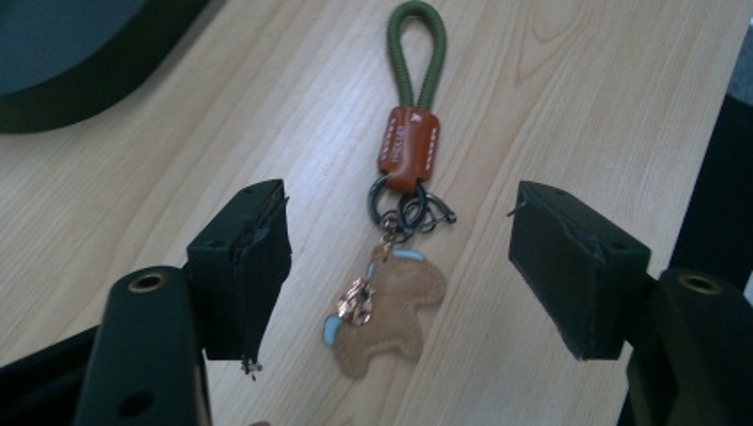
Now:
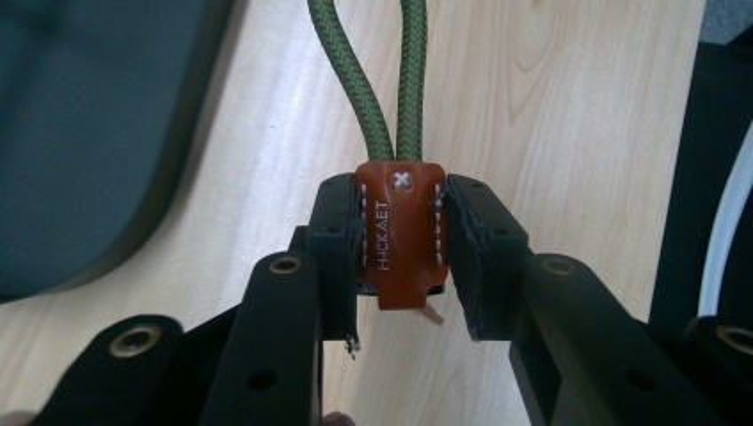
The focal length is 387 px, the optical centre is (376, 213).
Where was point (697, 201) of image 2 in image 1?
[727, 247]
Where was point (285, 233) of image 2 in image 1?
[247, 134]
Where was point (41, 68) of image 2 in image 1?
out of view
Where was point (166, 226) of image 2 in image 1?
[132, 98]
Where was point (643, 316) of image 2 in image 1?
hidden
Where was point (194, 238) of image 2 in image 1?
[155, 117]
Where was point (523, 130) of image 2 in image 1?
[528, 95]
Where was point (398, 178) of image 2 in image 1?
moved
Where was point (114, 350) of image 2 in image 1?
on the gripper
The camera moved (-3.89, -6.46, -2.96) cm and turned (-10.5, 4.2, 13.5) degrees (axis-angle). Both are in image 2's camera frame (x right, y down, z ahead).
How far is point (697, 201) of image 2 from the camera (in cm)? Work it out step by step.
In image 1: (727, 247)
Lens distortion: small
Corrected for the turn = (727, 247) rotated by (10.5, -4.2, -13.5) degrees = (675, 100)
Disparity in y = 100 - 201 = -101 px
Pixels from centre = 100 - 213 = -113 px
Depth = (focal length * move down - pixels from centre * move ahead) / disparity = (387 * (-6.46) - (-113) * (-2.96)) / (-101) = (-2500.02 - 334.48) / (-101) = -2834.5 / (-101) = 28.1 cm
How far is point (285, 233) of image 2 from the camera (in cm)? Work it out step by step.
In image 1: (247, 134)
Lens distortion: small
Corrected for the turn = (247, 134) rotated by (10.5, -4.2, -13.5) degrees = (182, 93)
Disparity in y = 93 - 233 = -140 px
Pixels from centre = 93 - 213 = -120 px
Depth = (focal length * move down - pixels from centre * move ahead) / disparity = (387 * (-6.46) - (-120) * (-2.96)) / (-140) = (-2500.02 - 355.2) / (-140) = -2855.22 / (-140) = 20.4 cm
